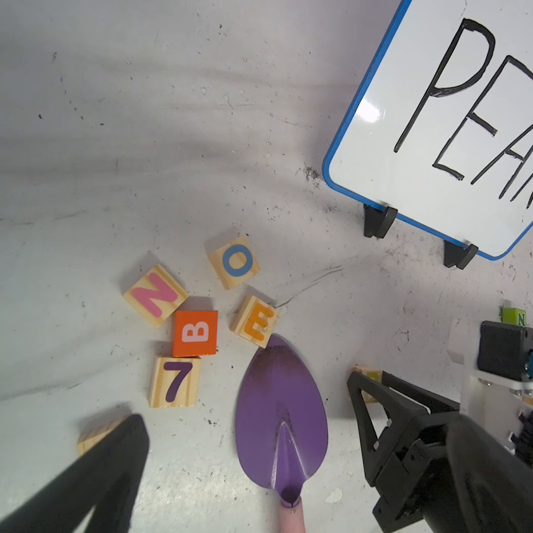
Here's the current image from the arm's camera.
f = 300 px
To fit around the smooth purple trowel blade at pixel (280, 415), the fingers should spread 0.071 meters.
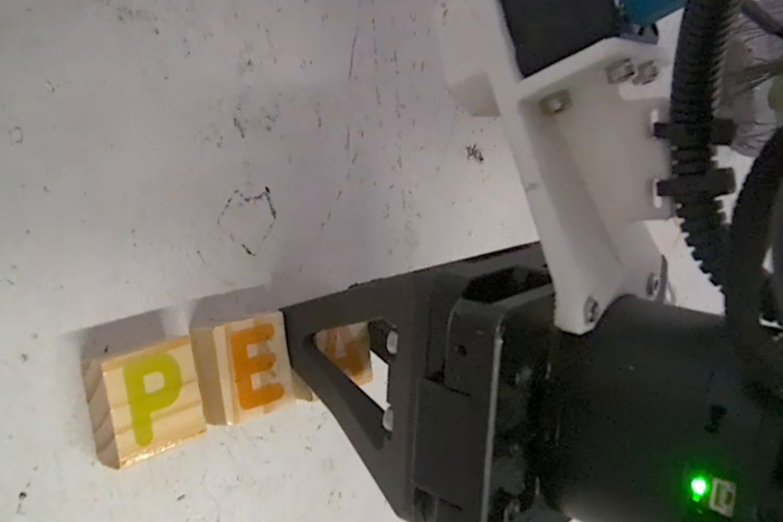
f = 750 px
To fit around the block at pixel (144, 410), the fingers should spread 0.032 meters.
